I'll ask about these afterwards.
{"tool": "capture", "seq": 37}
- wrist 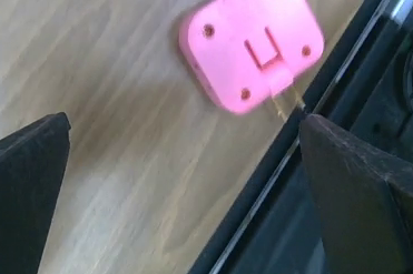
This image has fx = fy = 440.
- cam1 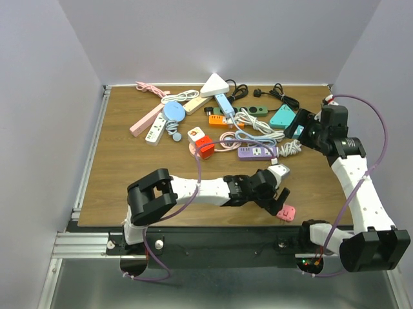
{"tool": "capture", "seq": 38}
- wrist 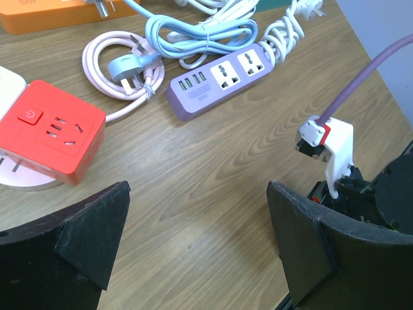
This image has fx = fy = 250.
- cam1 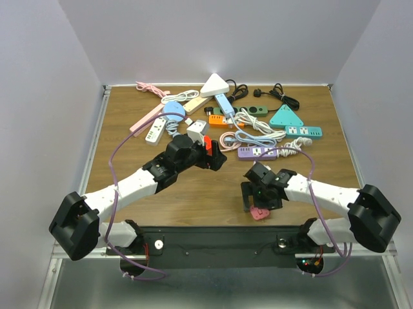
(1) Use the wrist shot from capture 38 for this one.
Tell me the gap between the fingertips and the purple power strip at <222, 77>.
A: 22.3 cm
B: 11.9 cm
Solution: A
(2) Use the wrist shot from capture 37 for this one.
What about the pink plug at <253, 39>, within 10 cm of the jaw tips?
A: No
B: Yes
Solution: B
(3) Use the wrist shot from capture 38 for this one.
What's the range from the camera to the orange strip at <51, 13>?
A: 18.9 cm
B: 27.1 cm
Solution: B
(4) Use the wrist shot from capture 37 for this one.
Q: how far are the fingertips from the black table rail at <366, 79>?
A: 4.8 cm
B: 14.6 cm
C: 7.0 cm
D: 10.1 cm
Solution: B
